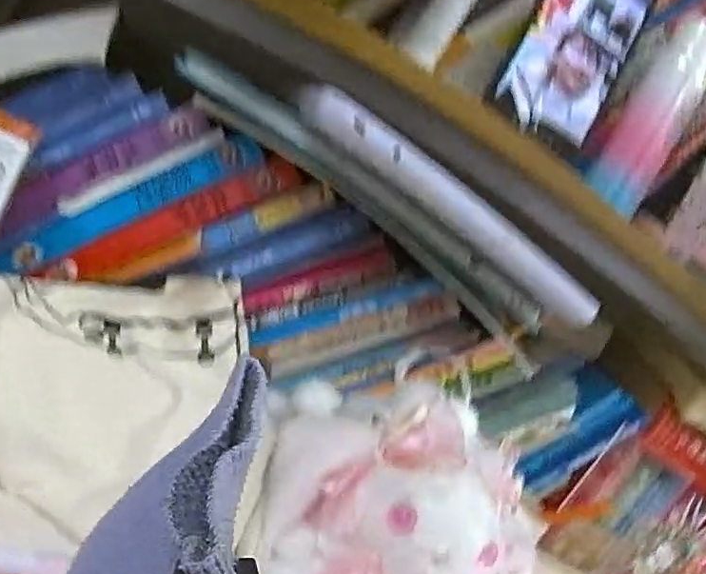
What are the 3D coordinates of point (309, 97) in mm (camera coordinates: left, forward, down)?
(20, 367, -100)

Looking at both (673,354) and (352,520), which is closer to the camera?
(352,520)

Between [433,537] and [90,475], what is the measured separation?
0.198 meters

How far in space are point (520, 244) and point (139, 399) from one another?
239mm

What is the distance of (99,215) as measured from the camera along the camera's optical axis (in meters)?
0.447

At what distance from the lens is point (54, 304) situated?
16.19 inches

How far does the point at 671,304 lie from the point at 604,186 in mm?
161

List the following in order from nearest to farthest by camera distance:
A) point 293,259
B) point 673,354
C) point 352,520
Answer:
point 352,520, point 293,259, point 673,354

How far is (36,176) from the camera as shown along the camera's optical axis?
0.432 metres

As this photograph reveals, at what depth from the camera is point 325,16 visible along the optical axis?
36.8 cm

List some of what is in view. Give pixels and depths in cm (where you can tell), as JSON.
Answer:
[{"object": "pink plush rabbit", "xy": [390, 510], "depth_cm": 38.3}, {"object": "bookshelf", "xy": [409, 148]}]

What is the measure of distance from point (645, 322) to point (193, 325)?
0.416m

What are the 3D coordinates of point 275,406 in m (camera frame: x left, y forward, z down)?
(0.049, 0.448, 0.077)

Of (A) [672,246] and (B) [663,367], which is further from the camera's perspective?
(B) [663,367]

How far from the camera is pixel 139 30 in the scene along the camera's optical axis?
418 mm

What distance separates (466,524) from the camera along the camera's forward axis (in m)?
0.388

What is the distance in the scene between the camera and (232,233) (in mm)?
469

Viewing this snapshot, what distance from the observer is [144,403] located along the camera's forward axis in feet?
1.310
